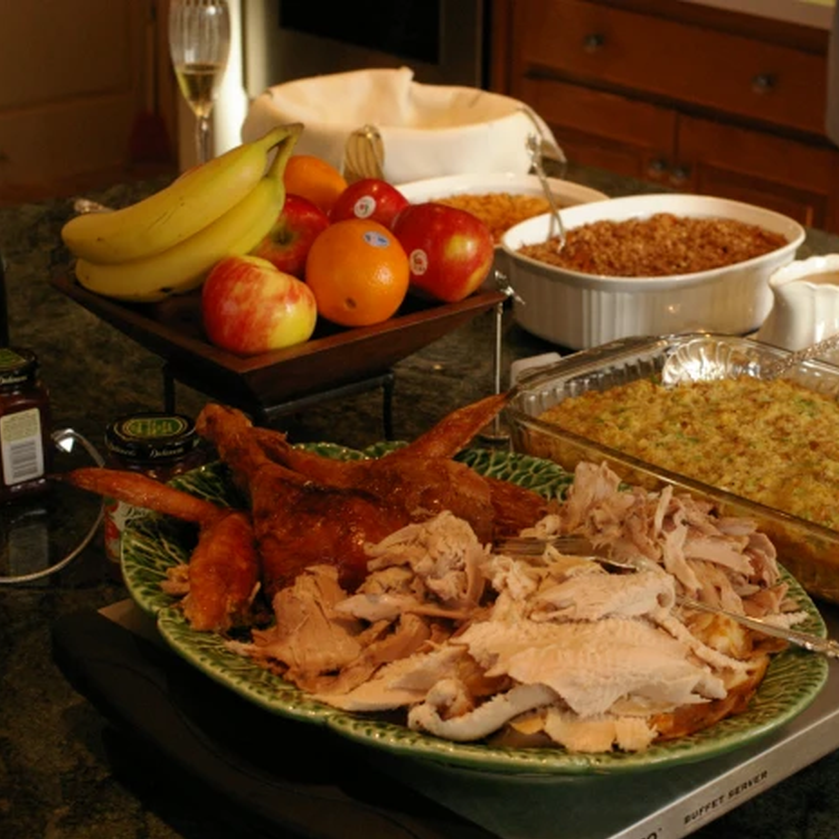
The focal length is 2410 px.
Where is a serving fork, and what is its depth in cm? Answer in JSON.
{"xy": [745, 621], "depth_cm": 134.5}
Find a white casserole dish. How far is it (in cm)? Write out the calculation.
Pixel: (642, 299)
Edge pixels: (516, 288), (791, 259)
Span in the image = √((791 − 516)² + (288 − 259)²) = 277 px
Real span ≈ 22.1 cm
Distance = focal length × real span / span in the image = 2410 × 22.1 / 277 = 192.3 cm
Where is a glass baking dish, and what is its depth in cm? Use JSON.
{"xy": [809, 541], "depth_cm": 146.0}
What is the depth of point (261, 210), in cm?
169.4
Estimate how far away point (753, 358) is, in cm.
173.4
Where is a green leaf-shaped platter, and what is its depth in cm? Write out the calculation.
Pixel: (393, 731)
Edge pixels: (127, 584), (794, 715)
Span in the image = √((794 − 127)² + (715 − 584)²) = 680 px
Real span ≈ 37.4 cm
Distance = focal length × real span / span in the image = 2410 × 37.4 / 680 = 132.6 cm
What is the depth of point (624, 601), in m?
1.32
